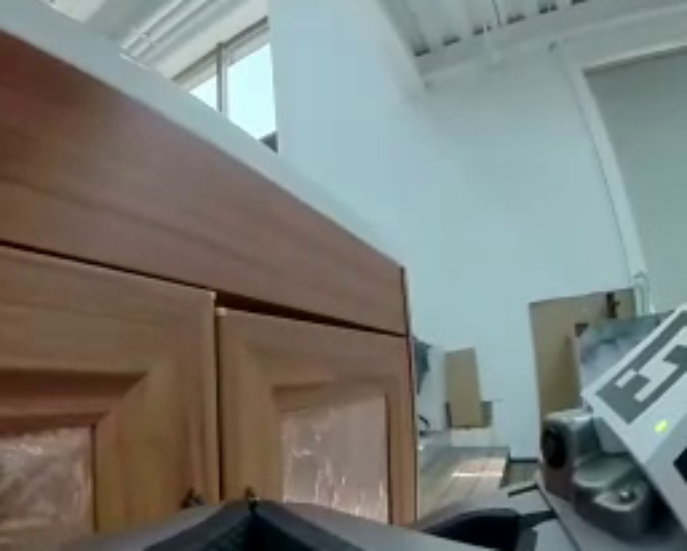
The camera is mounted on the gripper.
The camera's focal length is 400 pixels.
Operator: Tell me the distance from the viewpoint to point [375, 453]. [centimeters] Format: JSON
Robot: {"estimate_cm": 33.0}
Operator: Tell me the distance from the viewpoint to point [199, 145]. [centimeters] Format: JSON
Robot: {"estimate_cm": 19.0}
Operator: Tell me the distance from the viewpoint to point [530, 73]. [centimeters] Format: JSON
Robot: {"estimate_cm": 297.1}
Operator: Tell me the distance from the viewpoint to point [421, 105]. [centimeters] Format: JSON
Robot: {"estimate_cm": 331.2}
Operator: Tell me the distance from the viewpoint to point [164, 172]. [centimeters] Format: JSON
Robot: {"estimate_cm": 16.4}
